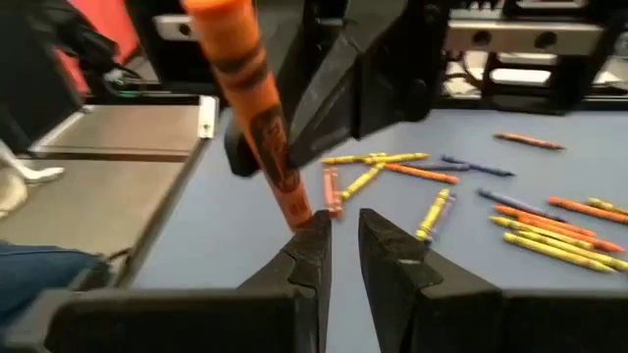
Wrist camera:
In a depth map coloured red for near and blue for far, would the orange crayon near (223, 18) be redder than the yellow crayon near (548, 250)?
Yes

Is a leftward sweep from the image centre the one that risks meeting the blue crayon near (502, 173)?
No

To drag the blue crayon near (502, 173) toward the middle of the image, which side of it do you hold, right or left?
Left

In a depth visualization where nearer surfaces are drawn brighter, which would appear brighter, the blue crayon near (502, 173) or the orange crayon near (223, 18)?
The orange crayon

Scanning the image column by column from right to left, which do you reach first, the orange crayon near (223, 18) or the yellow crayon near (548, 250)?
The yellow crayon

